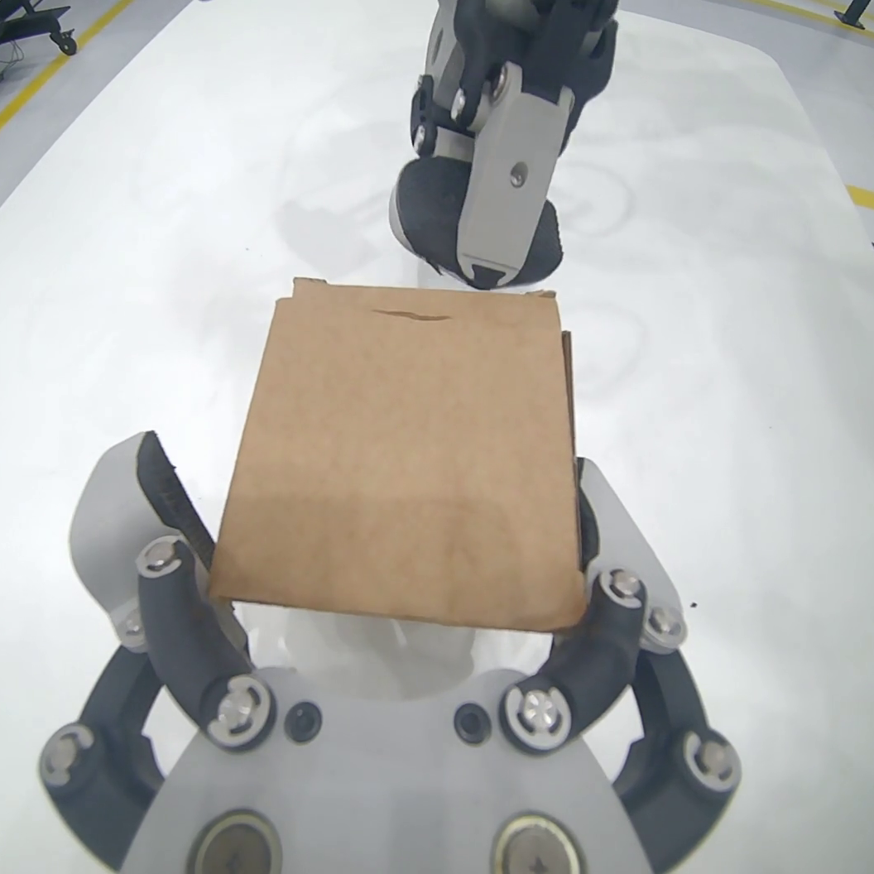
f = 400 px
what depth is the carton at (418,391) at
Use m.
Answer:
0.107
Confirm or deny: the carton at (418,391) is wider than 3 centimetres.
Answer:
Yes
